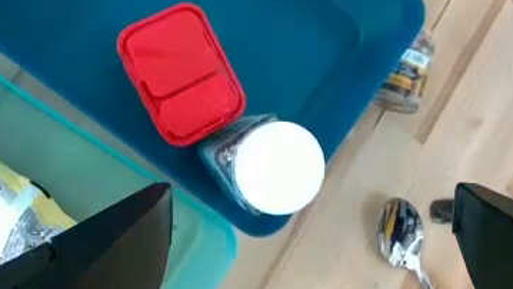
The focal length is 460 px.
Q: Which way is the white-capped bottle near column 270, row 165 from the gripper, left or right? Answer in a sentence.
A: With the gripper as reference, the white-capped bottle near column 270, row 165 sits to the left.
Q: Does the red box near column 180, row 73 lie closer than 4 inches to the tips of the claw? True or false?
A: False.
Q: Forward distance along the gripper's axis, fingertips to the white-capped bottle near column 270, row 165? Answer in a sentence.
A: Measured along the approach axis, the fingertips are short of the white-capped bottle near column 270, row 165 by 4.0 inches.
